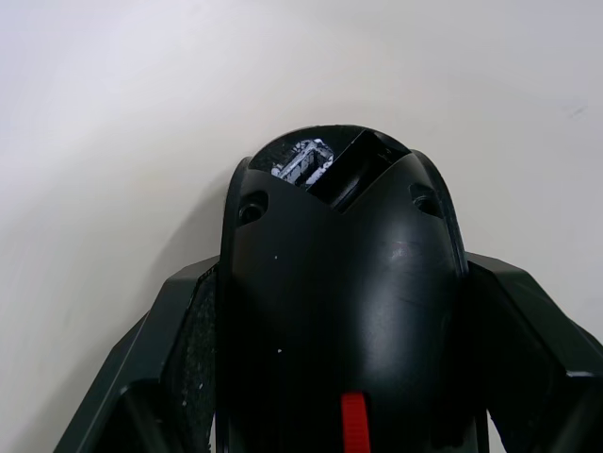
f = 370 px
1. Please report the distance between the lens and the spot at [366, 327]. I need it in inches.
2.9 inches.
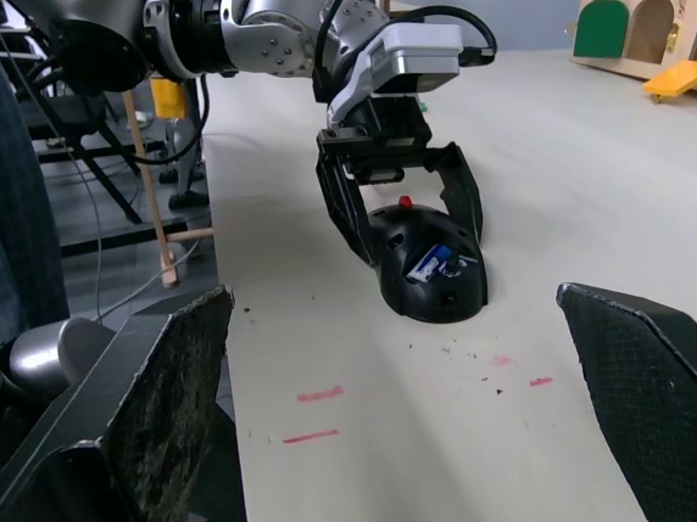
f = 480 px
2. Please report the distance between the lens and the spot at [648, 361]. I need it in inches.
2.8 inches.
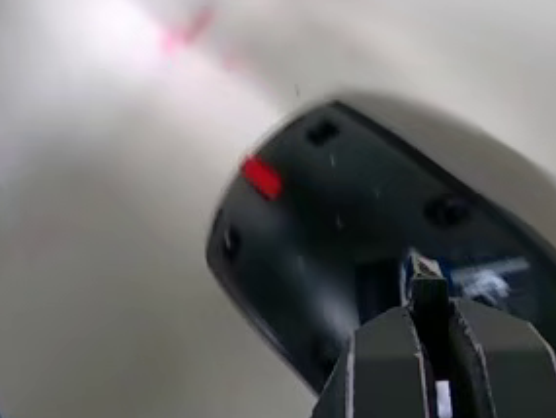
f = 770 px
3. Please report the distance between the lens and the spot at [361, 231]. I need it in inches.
6.7 inches.
